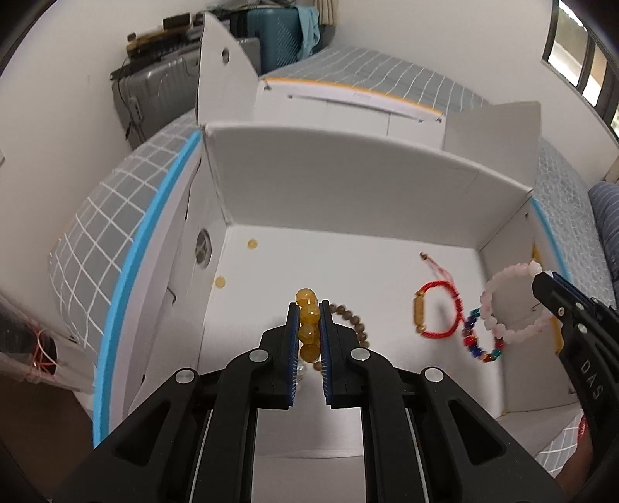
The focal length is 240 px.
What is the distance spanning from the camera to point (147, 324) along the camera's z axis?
0.101 metres

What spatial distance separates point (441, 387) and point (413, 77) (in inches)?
40.70

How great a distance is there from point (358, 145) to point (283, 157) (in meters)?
0.059

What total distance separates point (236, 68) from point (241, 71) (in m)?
0.023

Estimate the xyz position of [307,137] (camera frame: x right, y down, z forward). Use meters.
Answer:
(0.000, -0.086, 0.161)

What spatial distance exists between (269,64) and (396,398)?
3.103ft

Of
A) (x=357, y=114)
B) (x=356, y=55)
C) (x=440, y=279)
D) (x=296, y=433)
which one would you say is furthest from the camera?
(x=356, y=55)

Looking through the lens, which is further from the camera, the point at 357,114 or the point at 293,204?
the point at 357,114

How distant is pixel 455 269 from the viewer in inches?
9.72

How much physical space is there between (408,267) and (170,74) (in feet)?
2.107

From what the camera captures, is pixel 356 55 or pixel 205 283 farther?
pixel 356 55

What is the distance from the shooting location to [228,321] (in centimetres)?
19.8

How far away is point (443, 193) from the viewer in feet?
0.642

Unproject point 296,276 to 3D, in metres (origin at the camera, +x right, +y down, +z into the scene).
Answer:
(-0.011, 0.022, 0.226)

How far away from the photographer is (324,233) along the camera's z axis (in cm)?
25.6

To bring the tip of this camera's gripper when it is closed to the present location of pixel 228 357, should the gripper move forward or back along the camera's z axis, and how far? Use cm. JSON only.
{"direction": "forward", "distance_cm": 5.1}

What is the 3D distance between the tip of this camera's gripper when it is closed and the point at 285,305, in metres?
0.083

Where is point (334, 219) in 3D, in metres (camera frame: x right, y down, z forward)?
(0.027, -0.035, 0.240)

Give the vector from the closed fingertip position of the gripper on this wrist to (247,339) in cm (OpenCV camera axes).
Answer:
(-5.2, 3.9, 6.1)

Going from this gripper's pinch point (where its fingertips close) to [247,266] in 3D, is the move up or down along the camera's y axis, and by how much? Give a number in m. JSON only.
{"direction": "up", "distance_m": 0.022}

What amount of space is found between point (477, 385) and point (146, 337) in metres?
0.292

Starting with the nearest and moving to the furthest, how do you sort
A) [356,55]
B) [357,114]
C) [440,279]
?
[440,279], [357,114], [356,55]

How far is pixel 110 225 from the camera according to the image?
0.232 metres

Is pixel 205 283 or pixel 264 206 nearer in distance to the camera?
pixel 205 283

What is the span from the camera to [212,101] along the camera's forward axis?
0.161 m

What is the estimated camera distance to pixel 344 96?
33.2cm

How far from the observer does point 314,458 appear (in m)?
0.140
